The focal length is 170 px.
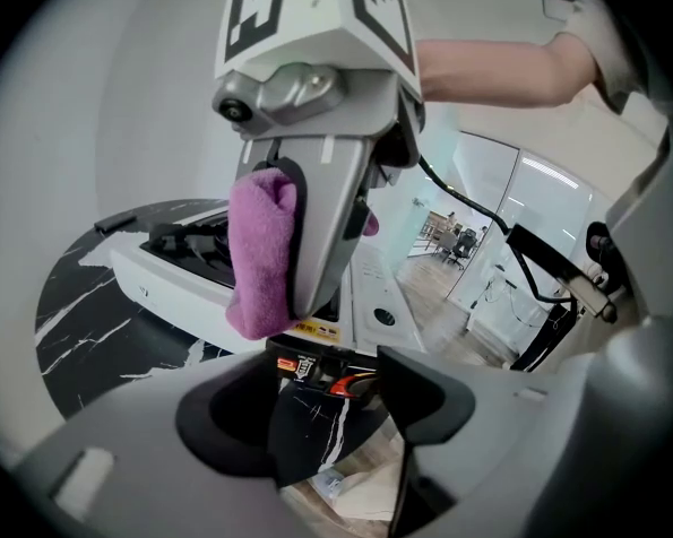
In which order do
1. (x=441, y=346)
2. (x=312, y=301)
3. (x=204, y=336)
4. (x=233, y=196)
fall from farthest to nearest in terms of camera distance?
(x=441, y=346) > (x=204, y=336) > (x=312, y=301) > (x=233, y=196)

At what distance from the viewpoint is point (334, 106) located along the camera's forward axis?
0.202 feet

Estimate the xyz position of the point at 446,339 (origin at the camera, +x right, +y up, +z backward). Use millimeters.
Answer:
(1035, -669, -1398)

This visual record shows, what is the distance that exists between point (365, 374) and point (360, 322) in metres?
0.040

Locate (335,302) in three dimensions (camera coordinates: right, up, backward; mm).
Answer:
(-1, -29, -148)

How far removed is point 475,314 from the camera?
5.641 ft

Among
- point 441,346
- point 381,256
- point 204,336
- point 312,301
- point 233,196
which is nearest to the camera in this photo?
point 233,196

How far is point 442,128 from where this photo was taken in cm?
139.0

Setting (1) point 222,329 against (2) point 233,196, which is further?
(1) point 222,329

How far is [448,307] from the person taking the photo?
6.261ft

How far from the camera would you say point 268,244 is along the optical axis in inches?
3.18

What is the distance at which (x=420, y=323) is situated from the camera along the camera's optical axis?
1.505 metres

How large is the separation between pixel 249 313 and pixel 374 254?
22.8cm

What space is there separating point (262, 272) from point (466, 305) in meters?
2.582

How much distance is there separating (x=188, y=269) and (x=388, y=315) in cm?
18.3

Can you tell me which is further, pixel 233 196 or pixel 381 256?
pixel 381 256

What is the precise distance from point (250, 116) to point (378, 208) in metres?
1.515

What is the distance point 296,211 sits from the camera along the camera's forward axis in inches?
3.55

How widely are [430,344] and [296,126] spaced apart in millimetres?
1649

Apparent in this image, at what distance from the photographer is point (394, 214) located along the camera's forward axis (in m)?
1.649

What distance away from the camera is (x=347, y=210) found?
0.265 feet

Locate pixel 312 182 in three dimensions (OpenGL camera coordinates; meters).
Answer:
(-0.012, 0.045, -0.082)

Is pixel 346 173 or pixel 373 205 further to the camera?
pixel 373 205
